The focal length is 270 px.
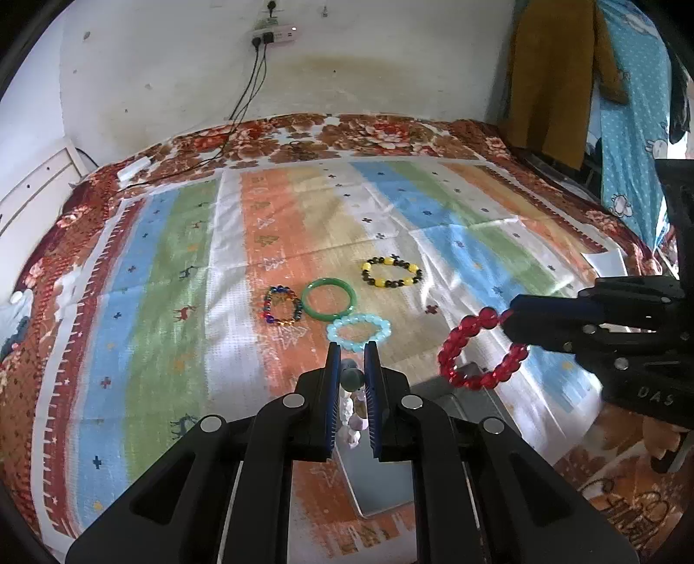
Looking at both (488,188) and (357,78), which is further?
(357,78)

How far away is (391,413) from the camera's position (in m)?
0.074

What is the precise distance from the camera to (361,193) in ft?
1.910

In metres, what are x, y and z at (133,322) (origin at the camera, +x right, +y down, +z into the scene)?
(-0.315, 0.052, 0.287)

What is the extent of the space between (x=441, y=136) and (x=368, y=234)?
0.812m

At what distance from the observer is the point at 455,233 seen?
0.489 meters

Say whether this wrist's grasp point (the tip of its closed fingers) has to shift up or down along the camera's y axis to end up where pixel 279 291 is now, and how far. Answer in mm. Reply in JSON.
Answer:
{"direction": "up", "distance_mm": 28}

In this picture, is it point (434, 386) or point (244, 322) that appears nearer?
point (434, 386)

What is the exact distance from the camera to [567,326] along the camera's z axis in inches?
3.69

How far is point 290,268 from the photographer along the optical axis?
394mm

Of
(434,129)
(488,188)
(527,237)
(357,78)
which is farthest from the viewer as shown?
(434,129)

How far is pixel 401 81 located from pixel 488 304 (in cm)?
105.0

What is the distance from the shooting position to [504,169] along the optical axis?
2.917 feet

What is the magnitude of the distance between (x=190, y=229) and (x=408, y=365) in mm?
469

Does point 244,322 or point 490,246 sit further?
point 490,246

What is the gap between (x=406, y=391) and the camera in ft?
0.274

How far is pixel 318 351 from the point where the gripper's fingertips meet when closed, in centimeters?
17.4

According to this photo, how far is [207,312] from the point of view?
317mm

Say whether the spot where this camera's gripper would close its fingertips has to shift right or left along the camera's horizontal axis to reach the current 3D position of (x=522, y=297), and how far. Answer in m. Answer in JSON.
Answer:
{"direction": "right", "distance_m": 0.096}

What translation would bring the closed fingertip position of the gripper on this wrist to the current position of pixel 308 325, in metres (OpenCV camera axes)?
(-0.053, 0.013, 0.192)

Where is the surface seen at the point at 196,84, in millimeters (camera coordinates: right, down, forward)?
(-580, -756, 651)

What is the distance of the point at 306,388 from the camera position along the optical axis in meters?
0.089

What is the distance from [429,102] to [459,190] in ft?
2.187

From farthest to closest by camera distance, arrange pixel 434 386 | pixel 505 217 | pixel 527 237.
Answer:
pixel 505 217 > pixel 527 237 > pixel 434 386

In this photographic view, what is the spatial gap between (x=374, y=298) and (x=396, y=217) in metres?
0.223

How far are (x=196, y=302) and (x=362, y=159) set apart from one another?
2.181 ft

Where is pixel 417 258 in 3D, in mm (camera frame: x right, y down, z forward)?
(107, -46, 423)
